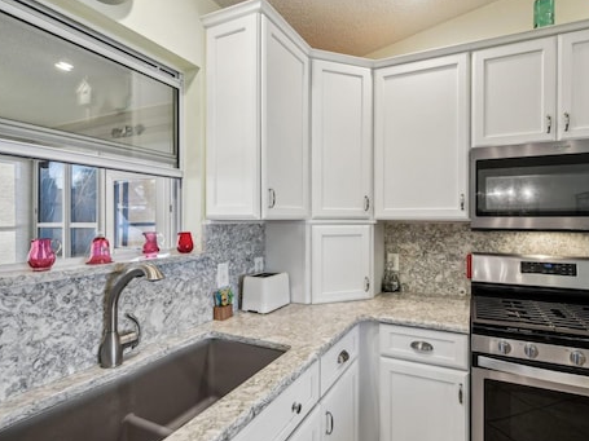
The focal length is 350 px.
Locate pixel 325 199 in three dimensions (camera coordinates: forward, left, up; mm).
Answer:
(2027, -184, 119)

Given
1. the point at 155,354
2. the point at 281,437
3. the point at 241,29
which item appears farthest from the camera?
the point at 241,29

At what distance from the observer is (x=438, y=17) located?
224 cm

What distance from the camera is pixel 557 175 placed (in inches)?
67.0

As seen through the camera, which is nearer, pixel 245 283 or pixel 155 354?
pixel 155 354

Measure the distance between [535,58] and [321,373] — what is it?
1.88 metres

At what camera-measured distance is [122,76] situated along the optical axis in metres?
1.51

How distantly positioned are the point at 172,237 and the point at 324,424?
110 centimetres

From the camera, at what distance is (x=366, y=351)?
6.12 feet

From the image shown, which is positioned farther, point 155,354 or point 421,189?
point 421,189

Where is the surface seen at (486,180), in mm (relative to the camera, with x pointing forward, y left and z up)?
(1847, -1035, 216)

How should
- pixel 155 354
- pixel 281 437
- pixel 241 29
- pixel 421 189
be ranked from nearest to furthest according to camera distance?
1. pixel 281 437
2. pixel 155 354
3. pixel 241 29
4. pixel 421 189

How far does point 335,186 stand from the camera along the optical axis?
6.75 feet

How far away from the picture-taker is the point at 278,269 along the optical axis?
7.00 feet

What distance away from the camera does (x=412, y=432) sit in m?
1.75

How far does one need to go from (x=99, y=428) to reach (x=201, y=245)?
830 mm

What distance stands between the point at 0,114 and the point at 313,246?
4.71 feet

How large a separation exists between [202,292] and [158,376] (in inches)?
17.9

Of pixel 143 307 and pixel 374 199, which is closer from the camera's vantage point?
pixel 143 307

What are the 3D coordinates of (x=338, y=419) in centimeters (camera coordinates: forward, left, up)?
(159, -21, -91)

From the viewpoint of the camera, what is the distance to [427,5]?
209cm

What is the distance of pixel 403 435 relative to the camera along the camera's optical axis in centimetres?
177

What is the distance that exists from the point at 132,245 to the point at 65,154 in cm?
46
